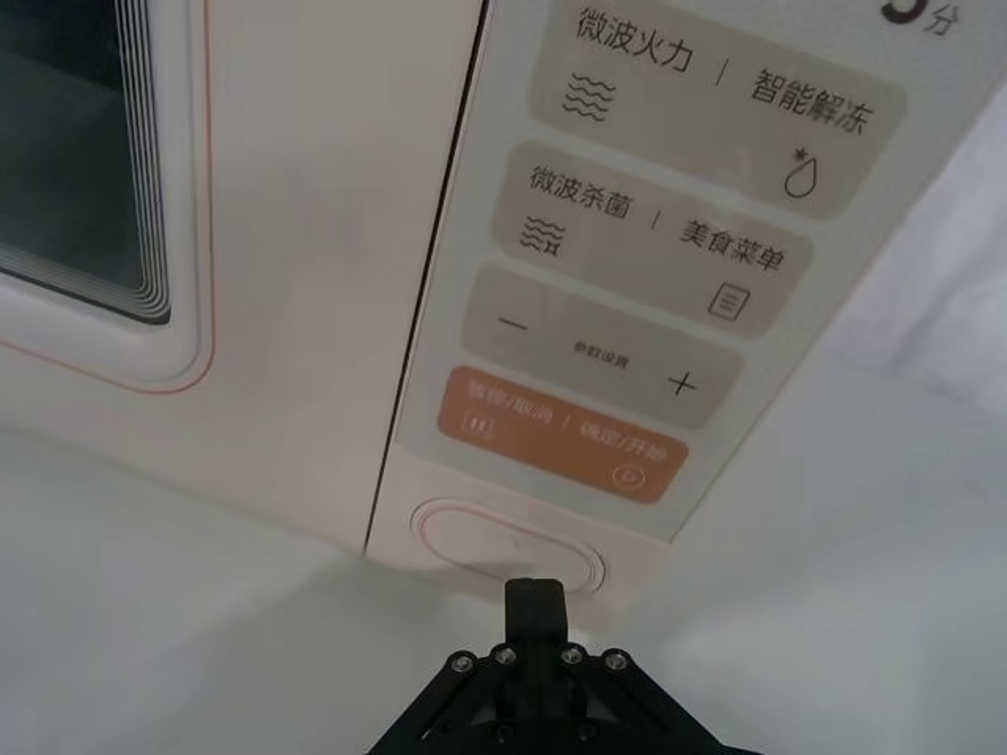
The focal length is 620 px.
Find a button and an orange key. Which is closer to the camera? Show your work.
Button: at (507, 543), depth ≈ 17.6 cm
Orange key: at (549, 439), depth ≈ 15.0 cm
Compare the depths: 15.0 < 17.6
Closer to the camera: orange key
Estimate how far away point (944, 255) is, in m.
0.446
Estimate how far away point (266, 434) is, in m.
0.173
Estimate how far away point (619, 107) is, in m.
0.105
